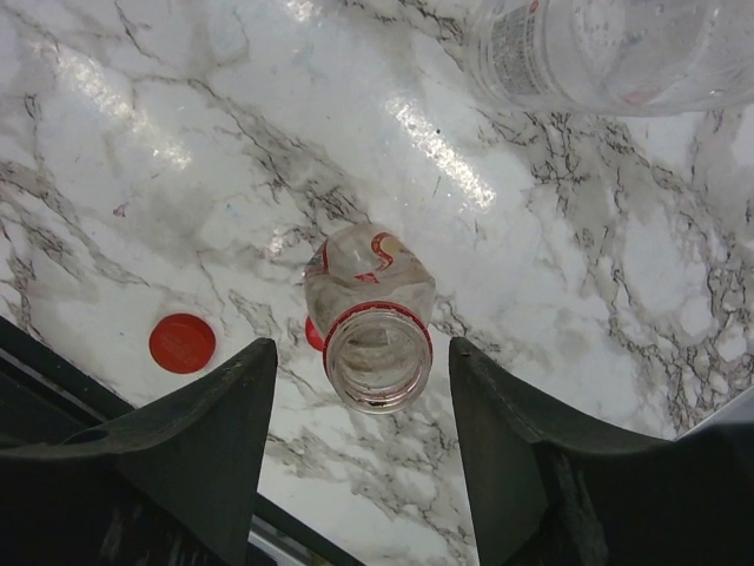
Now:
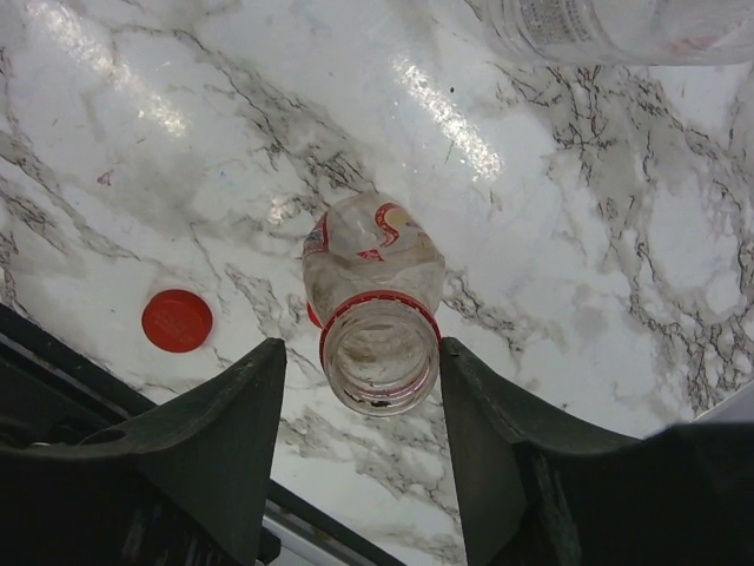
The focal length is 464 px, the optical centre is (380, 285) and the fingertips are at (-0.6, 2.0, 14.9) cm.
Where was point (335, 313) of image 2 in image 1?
[337, 320]
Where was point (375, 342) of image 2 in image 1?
[371, 357]
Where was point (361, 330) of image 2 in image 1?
[358, 344]
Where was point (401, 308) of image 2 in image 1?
[396, 316]
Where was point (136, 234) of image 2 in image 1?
[146, 261]
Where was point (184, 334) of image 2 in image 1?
[188, 356]
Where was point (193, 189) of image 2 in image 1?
[201, 220]
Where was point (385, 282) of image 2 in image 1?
[382, 297]
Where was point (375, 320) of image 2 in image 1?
[373, 326]
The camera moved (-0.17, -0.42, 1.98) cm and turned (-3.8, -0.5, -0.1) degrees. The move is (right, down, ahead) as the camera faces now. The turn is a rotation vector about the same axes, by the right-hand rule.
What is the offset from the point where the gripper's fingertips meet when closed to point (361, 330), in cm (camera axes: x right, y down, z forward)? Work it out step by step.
Match in image 1: (358, 344)
Lens distortion: small
With the camera's turn undone = (358, 344) rotated by (3.8, 0.5, 0.1) degrees = (362, 313)
Disparity in y = 313 - 330 = -17 px
Pixels from centre = 313 - 285 = 28 px
Depth = (focal length × move down - pixels from centre × move ahead) / disparity = (464 × (-0.42) - 28 × 1.98) / (-17) = (-194.88 - 55.44) / (-17) = -250.32 / (-17) = 14.7 cm
Right of the camera = (x - centre x) × depth / focal length = (361 - 380) × 14.7 / 464 = -0.6 cm
Down from the camera = (y - centre y) × depth / focal length = (330 - 285) × 14.7 / 464 = 1.4 cm
Offset = (right, down, depth) - fingertips = (-0.6, 1.4, 14.7) - (-0.6, 2.0, 14.9) = (0.0, -0.6, -0.2) cm
Between the fingers? yes
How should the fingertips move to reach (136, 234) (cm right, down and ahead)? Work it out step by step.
Match in image 1: (146, 261)
Lens distortion: small
With the camera's turn undone = (146, 261) rotated by (3.8, 0.5, 0.1) degrees = (150, 230)
Disparity in x = 150 - 136 = 14 px
Pixels from centre = 150 - 380 = -230 px
Depth = (focal length × move right - pixels from centre × move ahead) / disparity = (464 × (-0.17) - (-230) × 1.98) / 14 = (-78.88 - (-455.4)) / 14 = 376.52 / 14 = 26.9 cm
Right of the camera ≈ -14.3 cm
Down from the camera ≈ -3.0 cm
Offset = (right, down, depth) - fingertips = (-14.3, -3.0, 26.9) - (-0.6, 2.0, 14.9) = (-13.7, -5.0, 12.0) cm
Between the fingers? no
